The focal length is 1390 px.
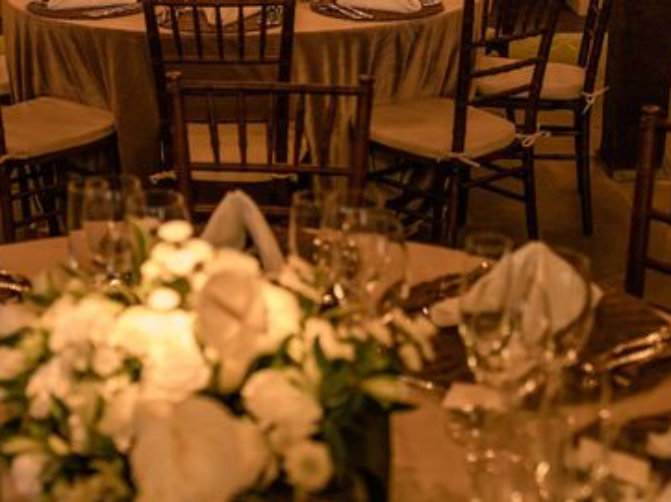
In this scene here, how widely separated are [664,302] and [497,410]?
2581 millimetres

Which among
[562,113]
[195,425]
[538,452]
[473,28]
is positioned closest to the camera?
[195,425]

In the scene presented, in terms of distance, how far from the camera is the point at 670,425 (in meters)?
1.73

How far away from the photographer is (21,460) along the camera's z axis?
4.37ft

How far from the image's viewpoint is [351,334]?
1417 mm

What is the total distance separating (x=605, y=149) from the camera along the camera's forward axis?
17.7 feet

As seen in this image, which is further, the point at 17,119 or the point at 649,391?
the point at 17,119

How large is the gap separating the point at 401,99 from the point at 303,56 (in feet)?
1.44

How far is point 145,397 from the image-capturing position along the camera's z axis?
4.32ft

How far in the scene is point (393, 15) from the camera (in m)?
4.19

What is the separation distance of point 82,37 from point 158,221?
96.5 inches

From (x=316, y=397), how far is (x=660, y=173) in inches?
164

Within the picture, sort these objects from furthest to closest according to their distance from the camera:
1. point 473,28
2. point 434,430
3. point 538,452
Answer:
point 473,28, point 434,430, point 538,452

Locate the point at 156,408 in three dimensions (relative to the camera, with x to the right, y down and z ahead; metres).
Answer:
(-0.16, 0.14, 1.27)

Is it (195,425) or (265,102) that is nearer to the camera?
(195,425)

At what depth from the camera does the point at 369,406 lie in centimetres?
138

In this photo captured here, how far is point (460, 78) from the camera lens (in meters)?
3.95

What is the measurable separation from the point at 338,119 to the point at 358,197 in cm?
181

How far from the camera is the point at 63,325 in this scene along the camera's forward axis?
4.48ft

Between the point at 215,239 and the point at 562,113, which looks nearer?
the point at 215,239

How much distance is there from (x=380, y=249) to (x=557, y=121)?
14.6ft

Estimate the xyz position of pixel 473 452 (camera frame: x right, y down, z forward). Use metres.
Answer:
(0.17, 0.25, 1.72)

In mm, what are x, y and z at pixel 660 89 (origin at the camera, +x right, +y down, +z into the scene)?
(1204, -598, 5192)
